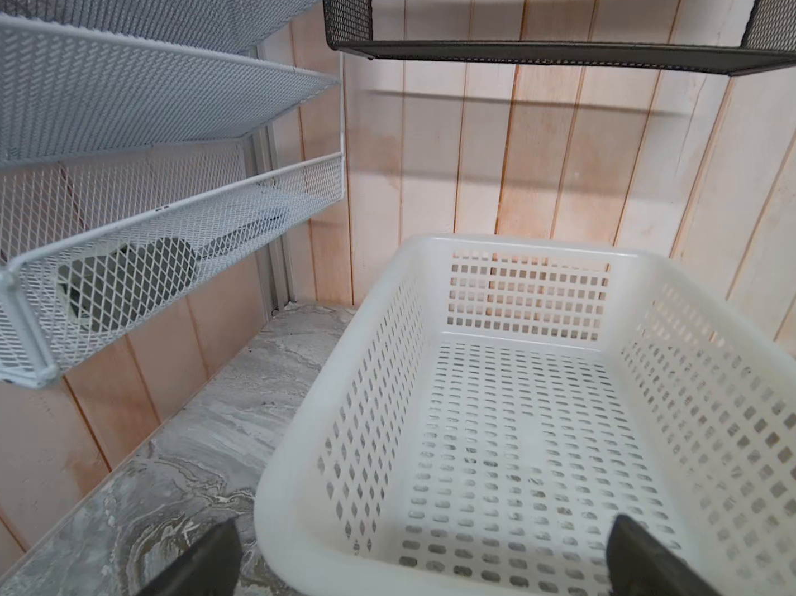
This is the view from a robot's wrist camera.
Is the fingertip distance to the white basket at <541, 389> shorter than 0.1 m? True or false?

false

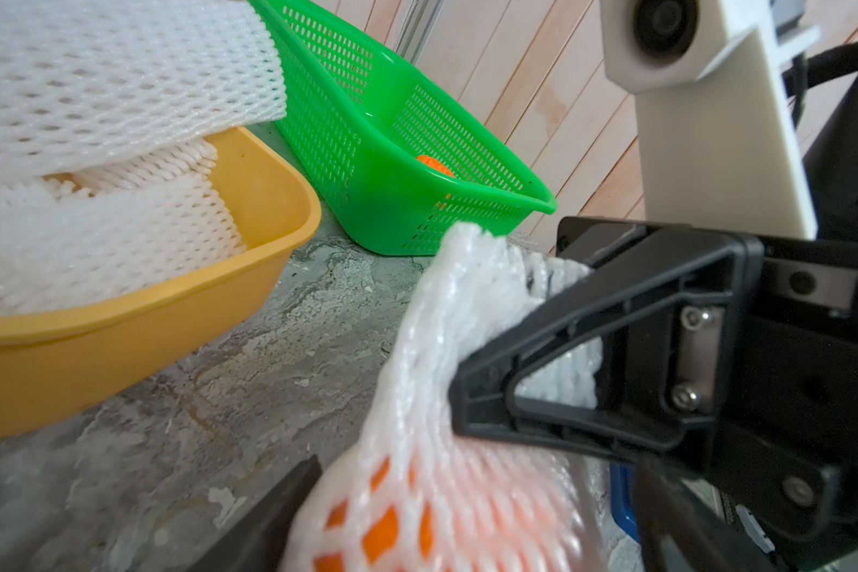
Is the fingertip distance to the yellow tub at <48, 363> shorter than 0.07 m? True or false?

false

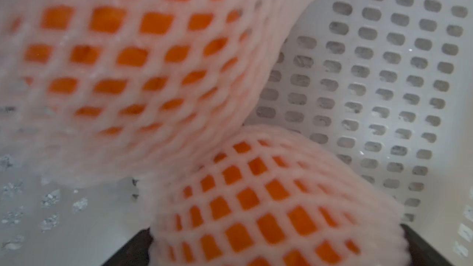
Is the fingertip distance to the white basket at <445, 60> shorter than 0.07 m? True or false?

false

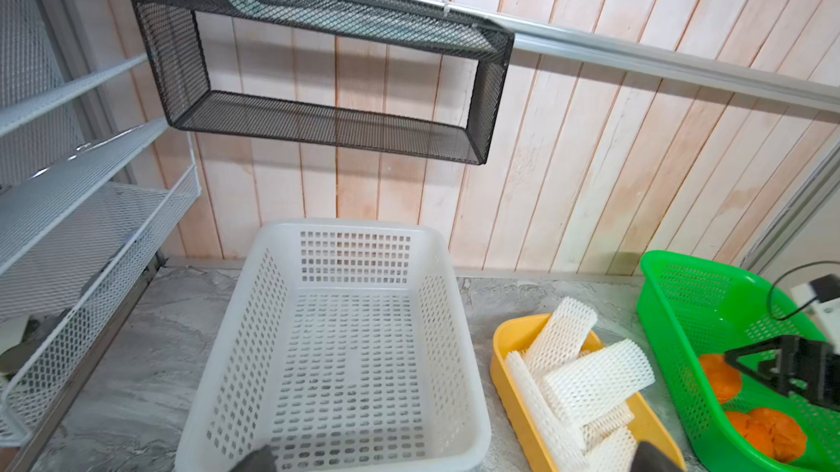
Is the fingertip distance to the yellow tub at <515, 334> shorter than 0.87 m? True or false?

true

